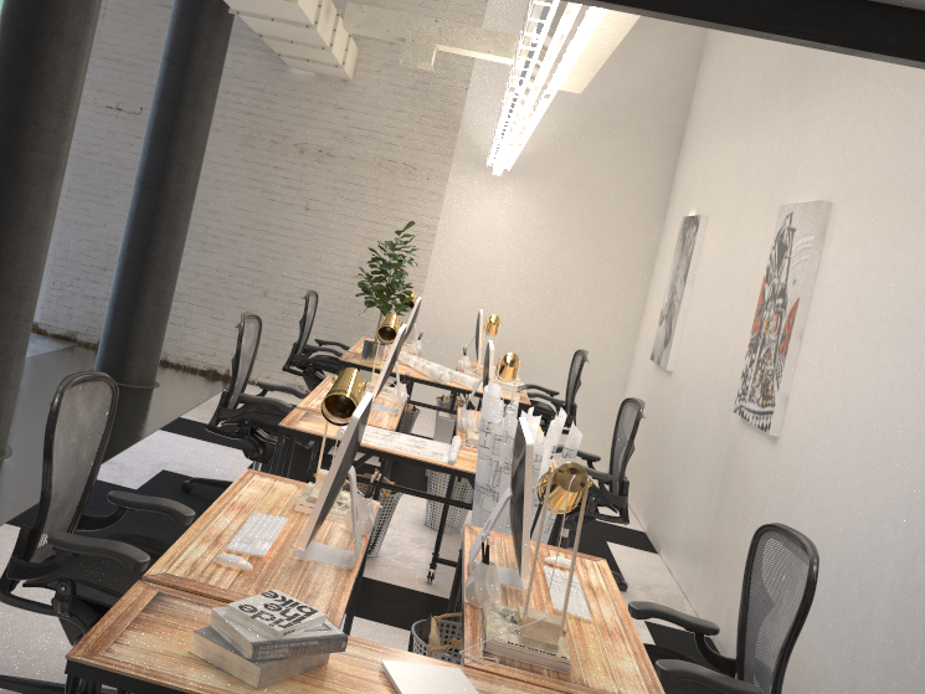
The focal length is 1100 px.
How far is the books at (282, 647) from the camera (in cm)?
250.2
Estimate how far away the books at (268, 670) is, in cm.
250.4
